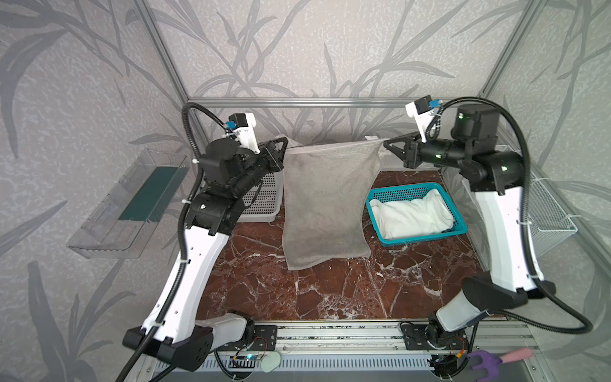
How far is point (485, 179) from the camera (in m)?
0.412
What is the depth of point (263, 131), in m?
1.105
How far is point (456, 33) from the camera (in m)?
0.806
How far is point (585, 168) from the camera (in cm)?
61.7
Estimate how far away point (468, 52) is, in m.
0.849
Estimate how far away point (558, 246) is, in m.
0.664
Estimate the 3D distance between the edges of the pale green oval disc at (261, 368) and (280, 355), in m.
0.063
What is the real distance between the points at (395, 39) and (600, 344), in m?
1.030
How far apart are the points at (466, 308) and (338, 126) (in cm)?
83.6
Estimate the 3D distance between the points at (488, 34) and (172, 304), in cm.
116.8
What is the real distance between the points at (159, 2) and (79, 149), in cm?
52.2
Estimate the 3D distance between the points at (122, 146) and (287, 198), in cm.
50.1
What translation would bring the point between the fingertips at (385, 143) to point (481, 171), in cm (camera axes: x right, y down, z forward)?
11.4, 8.8, -19.5
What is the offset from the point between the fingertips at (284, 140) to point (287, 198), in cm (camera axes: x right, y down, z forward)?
-2.1, 15.4, 19.4
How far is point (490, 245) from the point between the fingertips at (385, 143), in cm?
31.7
